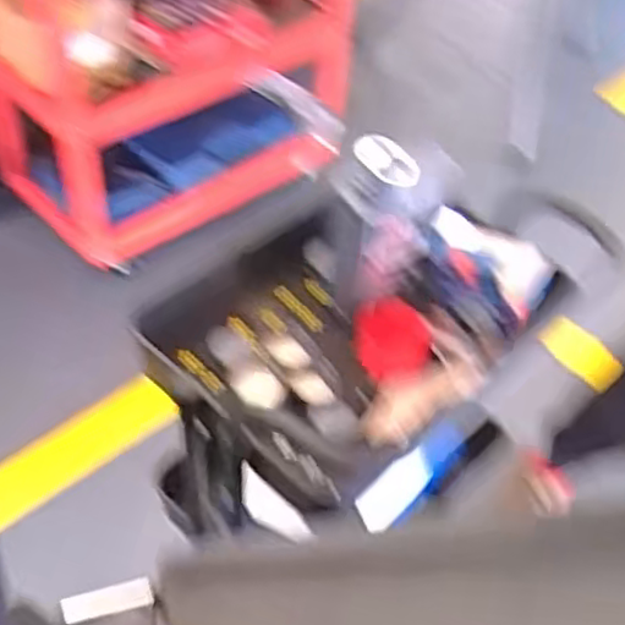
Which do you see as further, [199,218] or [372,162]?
[199,218]

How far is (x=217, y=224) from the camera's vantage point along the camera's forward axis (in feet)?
6.153

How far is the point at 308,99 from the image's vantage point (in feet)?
6.787

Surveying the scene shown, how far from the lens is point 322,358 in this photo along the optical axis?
859 millimetres

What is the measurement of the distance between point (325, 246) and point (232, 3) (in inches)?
38.61

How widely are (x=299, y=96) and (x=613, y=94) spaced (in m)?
1.061

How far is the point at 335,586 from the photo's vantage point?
397 mm

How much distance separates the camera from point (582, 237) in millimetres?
815

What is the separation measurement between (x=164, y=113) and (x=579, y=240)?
42.56 inches

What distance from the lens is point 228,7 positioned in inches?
68.16

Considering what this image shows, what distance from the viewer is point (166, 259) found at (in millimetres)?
1873

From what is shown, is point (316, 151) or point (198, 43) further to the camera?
point (316, 151)

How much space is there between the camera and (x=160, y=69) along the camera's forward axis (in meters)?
1.671

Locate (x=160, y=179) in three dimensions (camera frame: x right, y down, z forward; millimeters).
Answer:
(-349, -307, 1900)

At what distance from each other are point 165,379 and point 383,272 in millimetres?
243

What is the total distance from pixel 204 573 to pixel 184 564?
0.013m

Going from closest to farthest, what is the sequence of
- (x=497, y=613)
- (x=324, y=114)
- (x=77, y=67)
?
(x=497, y=613)
(x=77, y=67)
(x=324, y=114)

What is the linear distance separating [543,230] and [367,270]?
0.612ft

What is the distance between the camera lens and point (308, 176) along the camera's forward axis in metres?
2.092

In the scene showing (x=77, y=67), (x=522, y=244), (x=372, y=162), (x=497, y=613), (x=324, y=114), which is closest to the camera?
(x=497, y=613)

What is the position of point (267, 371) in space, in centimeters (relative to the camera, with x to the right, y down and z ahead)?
(-4.6, 6.0, 82.8)

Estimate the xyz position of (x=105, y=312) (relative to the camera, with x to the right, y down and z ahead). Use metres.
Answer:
(-0.474, 0.000, 1.887)

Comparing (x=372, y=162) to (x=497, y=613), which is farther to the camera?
(x=372, y=162)
